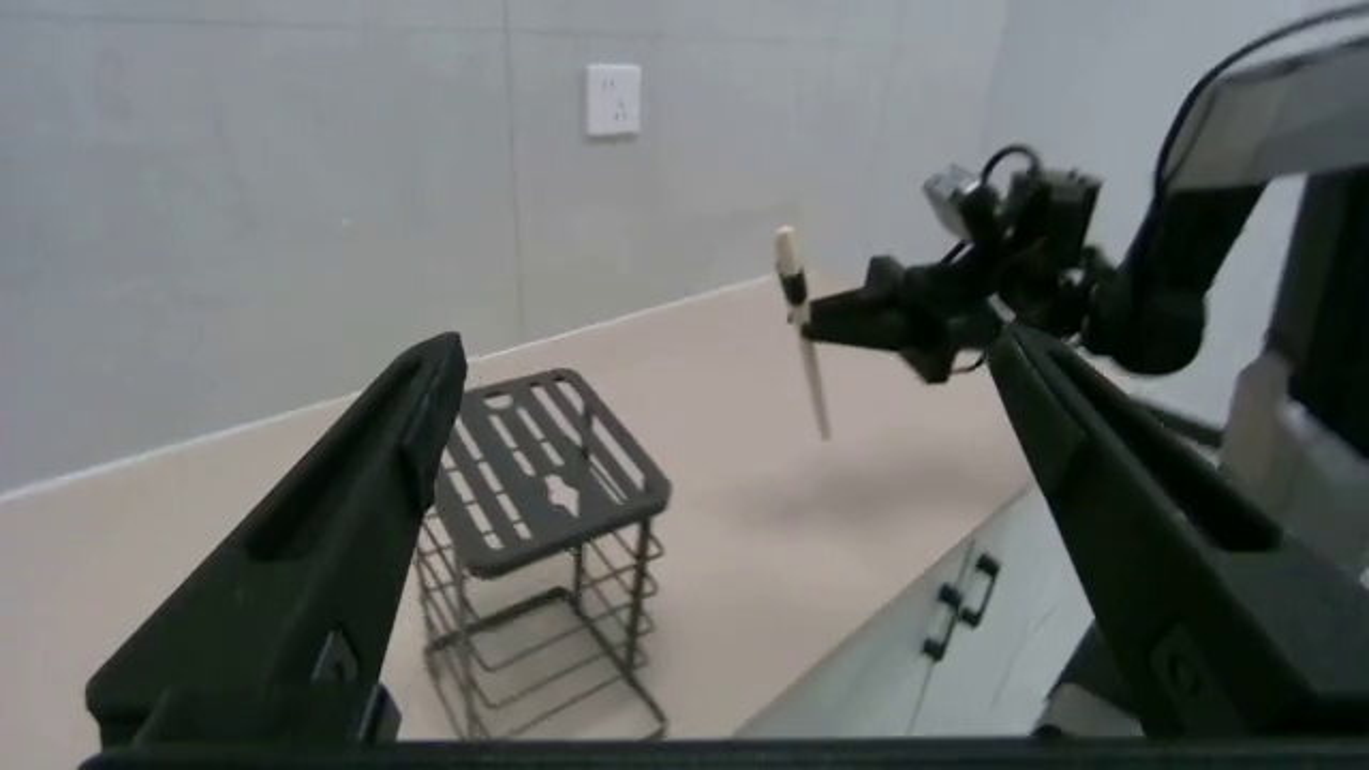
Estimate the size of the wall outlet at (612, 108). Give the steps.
Physical size: about 8.6 cm
Opposite edges: (612, 65), (612, 135)
Apparent size = 135 - 65 = 70 px
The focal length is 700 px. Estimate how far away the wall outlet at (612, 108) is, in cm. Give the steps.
Depth = focal length * physical size / apparent size = 700 * 8.6 / 70 = 86.0 cm
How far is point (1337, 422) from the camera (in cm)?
43.7
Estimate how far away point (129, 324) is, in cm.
64.9
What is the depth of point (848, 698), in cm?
67.0
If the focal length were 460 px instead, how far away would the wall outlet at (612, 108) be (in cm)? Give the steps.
Depth = focal length * physical size / apparent size = 460 * 8.6 / 70 = 56.5 cm
